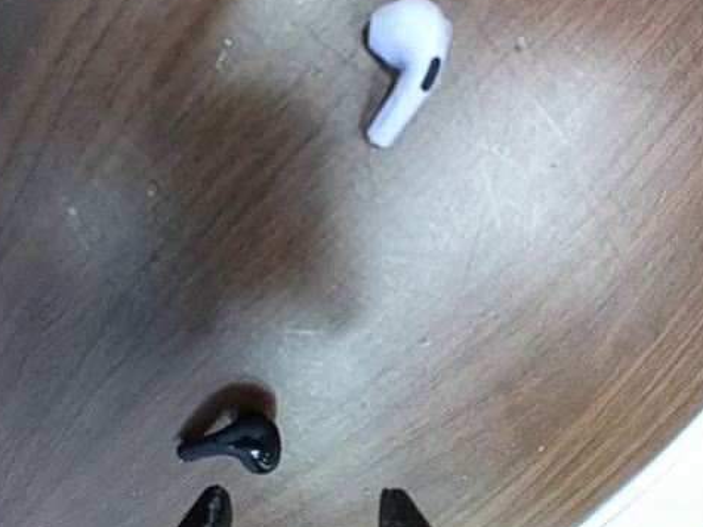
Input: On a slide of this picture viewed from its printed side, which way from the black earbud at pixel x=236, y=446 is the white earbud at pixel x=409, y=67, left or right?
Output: right
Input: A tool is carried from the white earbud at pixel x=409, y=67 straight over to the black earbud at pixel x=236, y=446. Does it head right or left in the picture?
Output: left
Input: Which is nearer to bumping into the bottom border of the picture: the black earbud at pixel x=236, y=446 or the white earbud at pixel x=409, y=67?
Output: the black earbud
